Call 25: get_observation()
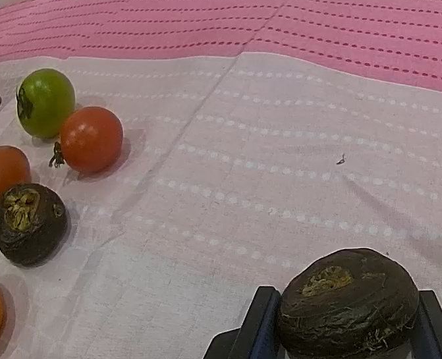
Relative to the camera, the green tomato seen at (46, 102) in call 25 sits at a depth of 20.5 centimeters.
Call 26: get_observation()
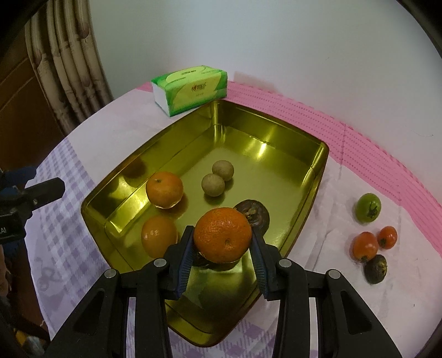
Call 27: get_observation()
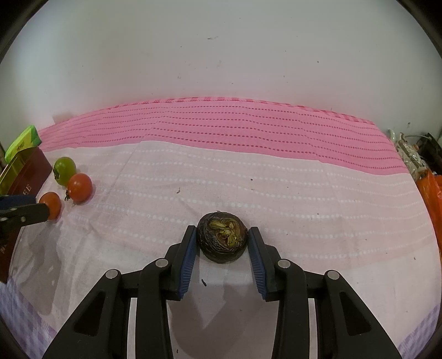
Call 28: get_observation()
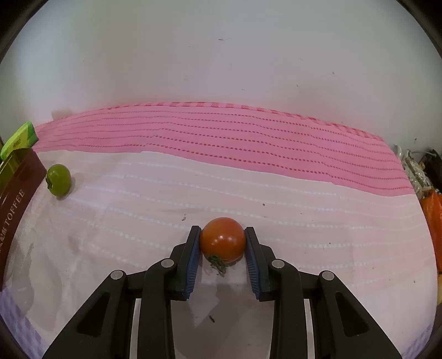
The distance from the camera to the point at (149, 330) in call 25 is 13.1 centimeters.
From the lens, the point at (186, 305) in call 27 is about 9.3 centimeters away.
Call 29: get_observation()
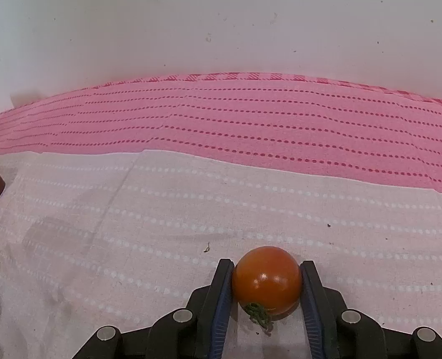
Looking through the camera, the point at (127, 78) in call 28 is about 24.4 centimeters away.
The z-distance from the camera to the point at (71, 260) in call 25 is 15.9 centimeters.
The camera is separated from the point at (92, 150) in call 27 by 20.4 centimeters.
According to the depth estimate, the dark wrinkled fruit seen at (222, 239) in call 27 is 10.7 centimeters from the camera.
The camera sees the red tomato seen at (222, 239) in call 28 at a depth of 10.1 centimeters.
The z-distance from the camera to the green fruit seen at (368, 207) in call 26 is 14.7 centimeters.
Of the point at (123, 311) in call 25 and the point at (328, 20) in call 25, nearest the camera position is the point at (123, 311) in call 25.
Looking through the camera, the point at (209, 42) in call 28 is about 20.0 centimeters away.
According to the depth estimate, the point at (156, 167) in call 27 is 17.3 centimeters from the camera.
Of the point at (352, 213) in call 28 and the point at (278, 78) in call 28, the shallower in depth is the point at (352, 213) in call 28.
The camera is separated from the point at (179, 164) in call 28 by 17.7 centimeters.
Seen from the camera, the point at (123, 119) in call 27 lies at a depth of 25.9 centimeters.
